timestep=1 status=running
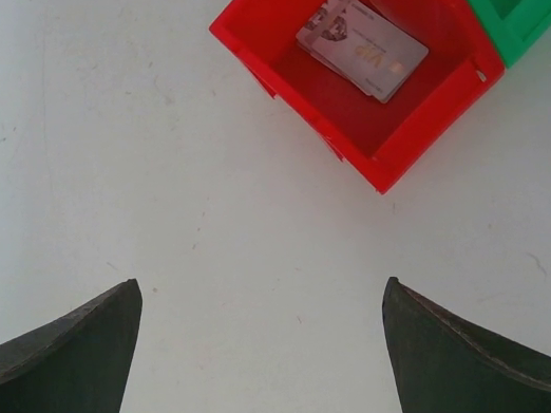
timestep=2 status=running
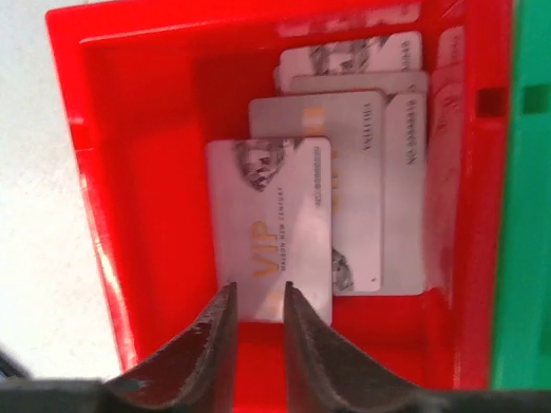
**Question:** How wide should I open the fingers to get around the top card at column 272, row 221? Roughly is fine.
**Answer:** 2 in

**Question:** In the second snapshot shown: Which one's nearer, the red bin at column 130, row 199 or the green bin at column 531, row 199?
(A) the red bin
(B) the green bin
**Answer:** (B)

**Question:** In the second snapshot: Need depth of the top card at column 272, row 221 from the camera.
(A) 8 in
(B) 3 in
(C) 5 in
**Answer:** (A)

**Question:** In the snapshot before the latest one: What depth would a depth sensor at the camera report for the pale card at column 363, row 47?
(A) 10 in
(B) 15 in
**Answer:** (B)

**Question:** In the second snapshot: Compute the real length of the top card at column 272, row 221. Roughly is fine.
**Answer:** 3 in

